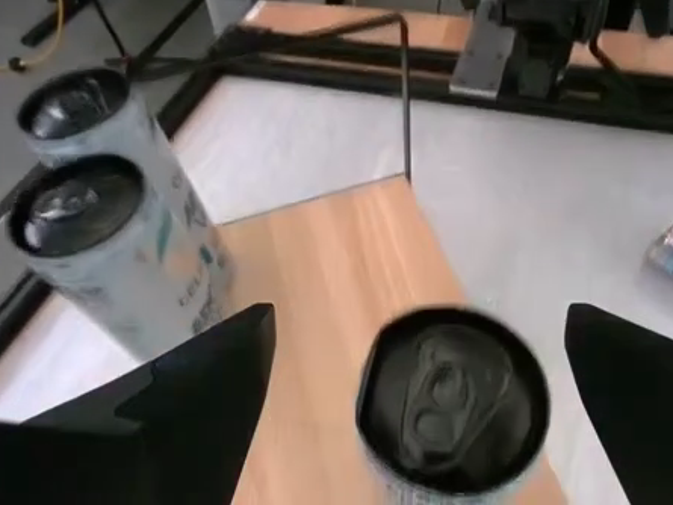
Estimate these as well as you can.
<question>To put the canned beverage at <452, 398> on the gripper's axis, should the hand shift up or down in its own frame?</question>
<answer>Down.</answer>
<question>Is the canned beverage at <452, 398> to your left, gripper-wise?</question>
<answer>Nope.</answer>
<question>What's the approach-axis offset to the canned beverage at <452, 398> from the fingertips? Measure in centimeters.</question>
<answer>1.3 centimeters.</answer>
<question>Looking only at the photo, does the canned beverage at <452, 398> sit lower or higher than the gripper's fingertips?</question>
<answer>Lower.</answer>
